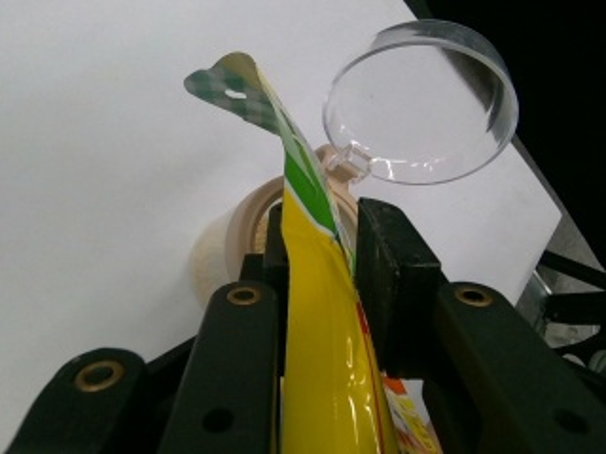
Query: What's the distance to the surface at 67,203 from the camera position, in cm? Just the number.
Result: 23.8
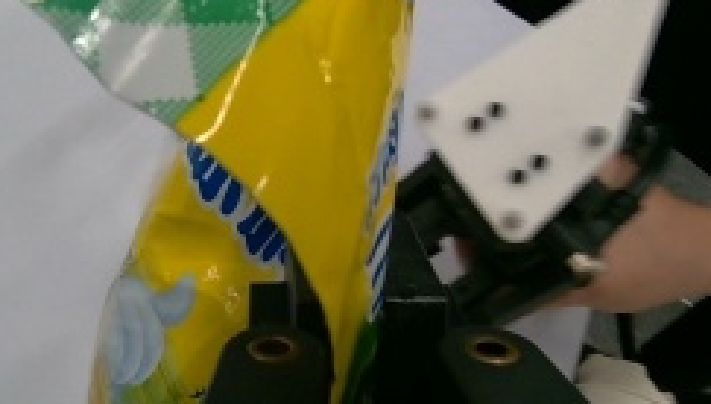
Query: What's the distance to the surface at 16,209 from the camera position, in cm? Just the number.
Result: 28.5
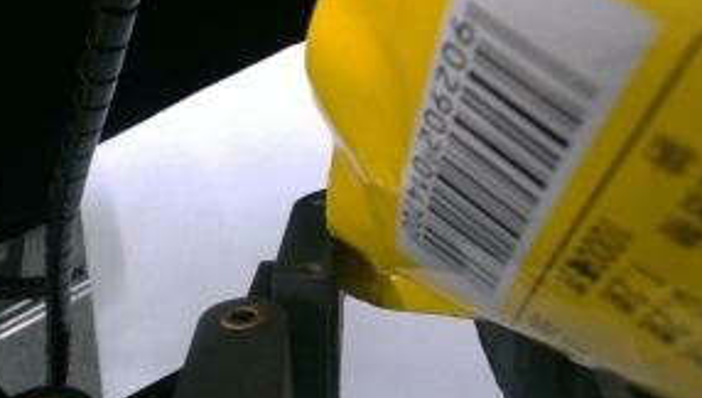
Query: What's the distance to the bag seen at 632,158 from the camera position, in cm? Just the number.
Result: 4.4
